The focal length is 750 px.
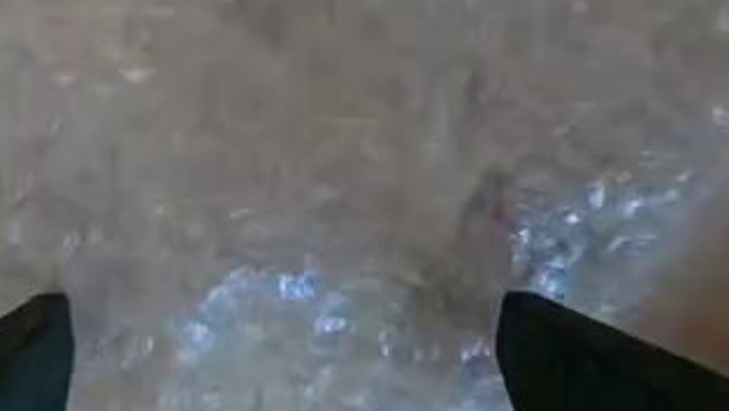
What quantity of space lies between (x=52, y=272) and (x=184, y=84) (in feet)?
0.106

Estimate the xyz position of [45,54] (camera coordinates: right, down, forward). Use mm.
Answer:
(-41, -20, 92)

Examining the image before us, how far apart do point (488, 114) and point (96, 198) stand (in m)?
0.055

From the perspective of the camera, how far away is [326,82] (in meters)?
0.103

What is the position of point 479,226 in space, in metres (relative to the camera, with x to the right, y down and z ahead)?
(0.016, 0.003, 0.113)

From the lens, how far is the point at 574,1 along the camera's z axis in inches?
4.29

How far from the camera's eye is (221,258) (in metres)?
0.105

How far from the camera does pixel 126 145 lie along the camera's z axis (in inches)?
3.81

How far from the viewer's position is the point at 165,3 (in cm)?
9.6

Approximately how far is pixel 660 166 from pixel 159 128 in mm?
72

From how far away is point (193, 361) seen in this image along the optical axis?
10.8 cm

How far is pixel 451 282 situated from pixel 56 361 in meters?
0.057

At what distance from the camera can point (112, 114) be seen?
9.6 cm

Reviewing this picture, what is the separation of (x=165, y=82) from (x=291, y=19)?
19 mm

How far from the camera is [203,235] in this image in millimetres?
104

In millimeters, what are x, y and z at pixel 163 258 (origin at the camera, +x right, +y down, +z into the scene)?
(-28, 8, 103)

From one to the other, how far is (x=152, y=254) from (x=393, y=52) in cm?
4.3

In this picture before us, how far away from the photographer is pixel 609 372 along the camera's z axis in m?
0.087
